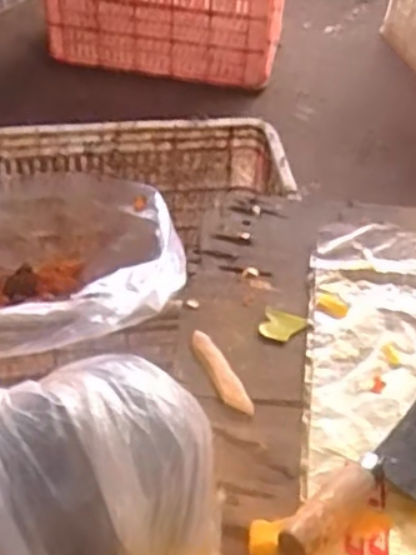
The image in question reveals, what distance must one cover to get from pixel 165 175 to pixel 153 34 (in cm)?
56.9

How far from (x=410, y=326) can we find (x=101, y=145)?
1.763ft

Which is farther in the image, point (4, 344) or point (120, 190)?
point (120, 190)

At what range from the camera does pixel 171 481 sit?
1.594 ft

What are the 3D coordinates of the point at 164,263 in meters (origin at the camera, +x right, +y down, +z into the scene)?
(-0.048, -0.017, 0.847)

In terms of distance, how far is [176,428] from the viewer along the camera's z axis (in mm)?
497

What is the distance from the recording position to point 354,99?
1.74 metres

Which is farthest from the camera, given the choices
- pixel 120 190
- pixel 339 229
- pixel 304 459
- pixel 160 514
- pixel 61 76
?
pixel 61 76

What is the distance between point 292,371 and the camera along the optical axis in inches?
26.35

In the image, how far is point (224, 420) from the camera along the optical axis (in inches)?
25.16

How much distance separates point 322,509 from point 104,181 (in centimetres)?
60.9

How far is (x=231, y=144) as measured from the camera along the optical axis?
107.2 centimetres

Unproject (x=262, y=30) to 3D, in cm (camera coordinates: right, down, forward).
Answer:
(11.0, -49.5, 149.5)

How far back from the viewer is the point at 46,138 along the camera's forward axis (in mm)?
1045

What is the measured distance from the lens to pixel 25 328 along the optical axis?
2.665ft

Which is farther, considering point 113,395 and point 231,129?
point 231,129

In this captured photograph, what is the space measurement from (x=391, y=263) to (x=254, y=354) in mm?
173

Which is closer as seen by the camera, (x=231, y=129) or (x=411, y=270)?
(x=411, y=270)

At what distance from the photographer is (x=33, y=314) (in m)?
0.81

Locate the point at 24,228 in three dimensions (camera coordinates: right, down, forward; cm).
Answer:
(-28.1, -7.6, 117.2)

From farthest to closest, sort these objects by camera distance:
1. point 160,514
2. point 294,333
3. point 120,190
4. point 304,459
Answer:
point 120,190 → point 294,333 → point 304,459 → point 160,514

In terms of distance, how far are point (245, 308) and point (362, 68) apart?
1.20 meters

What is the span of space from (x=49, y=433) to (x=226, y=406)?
205 mm
